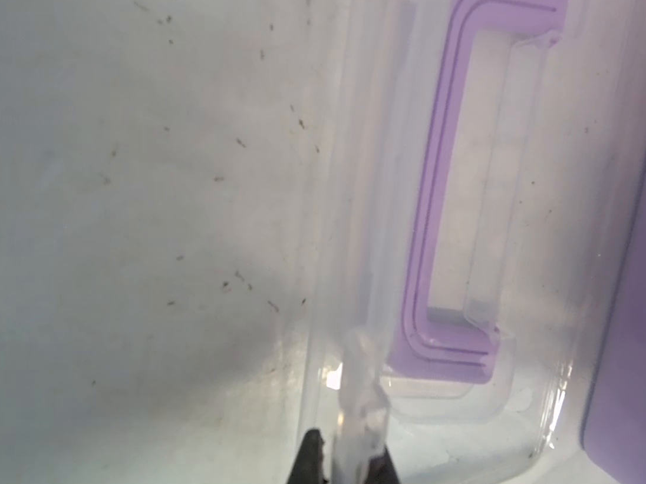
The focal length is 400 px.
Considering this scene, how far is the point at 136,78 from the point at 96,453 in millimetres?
84

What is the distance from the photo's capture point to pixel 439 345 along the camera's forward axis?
13.7 centimetres

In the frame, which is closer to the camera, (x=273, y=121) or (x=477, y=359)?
(x=273, y=121)

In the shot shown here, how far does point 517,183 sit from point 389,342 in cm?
6.8

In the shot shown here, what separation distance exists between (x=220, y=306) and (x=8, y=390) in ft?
0.150

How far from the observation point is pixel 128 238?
0.093 m

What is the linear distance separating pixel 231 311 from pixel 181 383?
0.069ft

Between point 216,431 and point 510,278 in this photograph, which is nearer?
point 216,431

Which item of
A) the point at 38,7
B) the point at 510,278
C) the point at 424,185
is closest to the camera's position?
the point at 38,7

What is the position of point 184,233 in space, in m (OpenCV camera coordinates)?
(-0.033, -0.002, 0.098)

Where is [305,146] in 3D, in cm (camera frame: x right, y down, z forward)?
(-0.5, -2.4, 10.5)

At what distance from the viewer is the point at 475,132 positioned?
12.2cm

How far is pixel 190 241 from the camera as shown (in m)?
0.099

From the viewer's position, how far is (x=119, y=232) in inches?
3.64

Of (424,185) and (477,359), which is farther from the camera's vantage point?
(477,359)

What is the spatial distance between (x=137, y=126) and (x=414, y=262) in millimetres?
84

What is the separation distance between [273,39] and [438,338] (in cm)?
10.1

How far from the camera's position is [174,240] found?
0.320 ft

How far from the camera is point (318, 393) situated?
4.88 inches

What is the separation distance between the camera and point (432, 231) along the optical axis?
12.5cm

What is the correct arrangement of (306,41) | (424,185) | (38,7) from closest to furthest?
(38,7), (306,41), (424,185)

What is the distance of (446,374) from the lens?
0.464 ft

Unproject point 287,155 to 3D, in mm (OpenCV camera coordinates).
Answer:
(-9, -21, 104)
